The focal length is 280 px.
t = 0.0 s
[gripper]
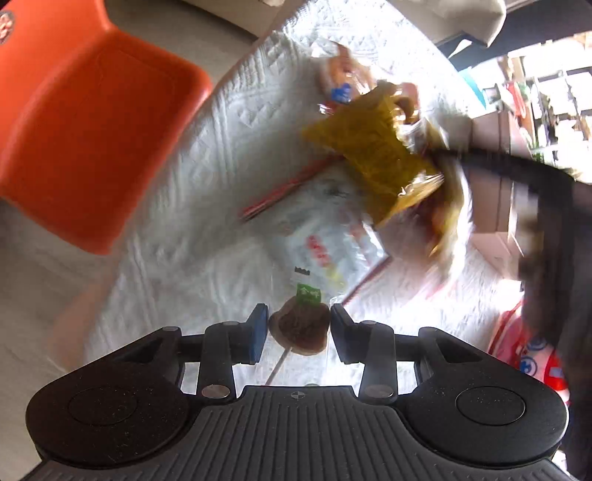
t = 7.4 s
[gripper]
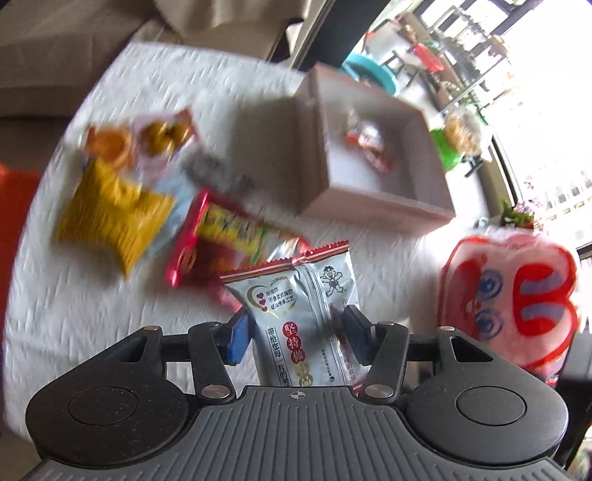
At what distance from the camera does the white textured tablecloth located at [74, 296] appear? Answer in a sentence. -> The white textured tablecloth located at [74, 296] has a depth from the camera of 18.8 cm.
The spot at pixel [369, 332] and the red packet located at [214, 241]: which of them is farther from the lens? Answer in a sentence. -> Out of the spot at pixel [369, 332] and the red packet located at [214, 241], the one further from the camera is the red packet located at [214, 241].
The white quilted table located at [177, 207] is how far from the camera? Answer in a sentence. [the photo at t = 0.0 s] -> Looking through the camera, the white quilted table located at [177, 207] is about 16.5 cm away.
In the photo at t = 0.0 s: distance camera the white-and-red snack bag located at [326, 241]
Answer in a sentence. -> The range from the camera to the white-and-red snack bag located at [326, 241] is 19.0 cm.
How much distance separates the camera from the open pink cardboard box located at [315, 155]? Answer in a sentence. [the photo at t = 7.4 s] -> Along the camera's viewing axis, the open pink cardboard box located at [315, 155] is 28.1 cm out.
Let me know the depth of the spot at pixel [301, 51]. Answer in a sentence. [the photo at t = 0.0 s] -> The distance from the camera to the spot at pixel [301, 51] comes out to 20.3 cm.
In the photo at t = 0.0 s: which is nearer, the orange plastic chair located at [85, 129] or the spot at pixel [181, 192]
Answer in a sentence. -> Between the orange plastic chair located at [85, 129] and the spot at pixel [181, 192], the one closer to the camera is the spot at pixel [181, 192].
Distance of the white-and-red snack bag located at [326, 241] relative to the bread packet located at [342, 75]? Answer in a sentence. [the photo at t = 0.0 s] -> The vector from the bread packet located at [342, 75] to the white-and-red snack bag located at [326, 241] has a length of 13.5 cm.
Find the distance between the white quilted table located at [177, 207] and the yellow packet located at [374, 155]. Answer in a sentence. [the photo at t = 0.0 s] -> The segment joining the white quilted table located at [177, 207] and the yellow packet located at [374, 155] has a length of 13.8 cm.
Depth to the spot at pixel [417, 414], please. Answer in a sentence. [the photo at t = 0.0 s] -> By my estimate, the spot at pixel [417, 414] is 5.0 cm from the camera.
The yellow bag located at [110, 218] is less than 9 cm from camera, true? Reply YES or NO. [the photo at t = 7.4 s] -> NO.
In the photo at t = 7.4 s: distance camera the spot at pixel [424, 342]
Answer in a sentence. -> From where the picture was taken, the spot at pixel [424, 342] is about 8.6 cm away.
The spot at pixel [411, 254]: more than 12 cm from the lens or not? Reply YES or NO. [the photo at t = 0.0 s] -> YES.
